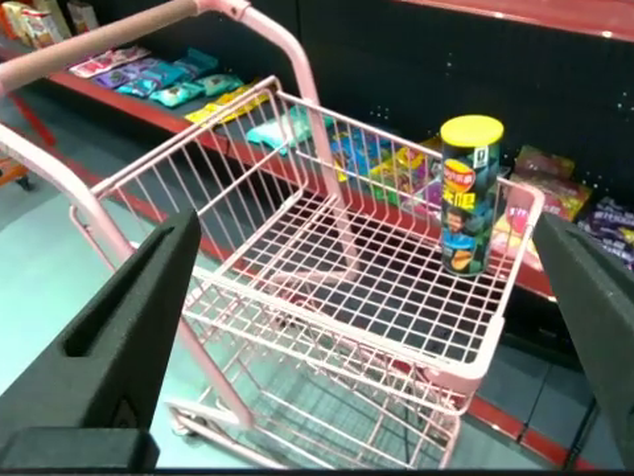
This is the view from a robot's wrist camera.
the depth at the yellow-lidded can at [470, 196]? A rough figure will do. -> 515 mm.
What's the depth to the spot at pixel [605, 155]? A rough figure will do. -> 816 mm.
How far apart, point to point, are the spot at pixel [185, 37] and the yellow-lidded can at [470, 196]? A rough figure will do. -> 1209 mm.
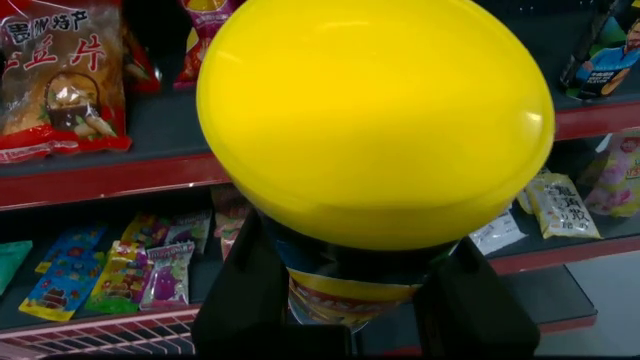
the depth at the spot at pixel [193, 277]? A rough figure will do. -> 731 mm.
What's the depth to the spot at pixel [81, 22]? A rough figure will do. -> 424 mm.
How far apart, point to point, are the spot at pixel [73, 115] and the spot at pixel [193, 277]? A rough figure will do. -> 445 mm.
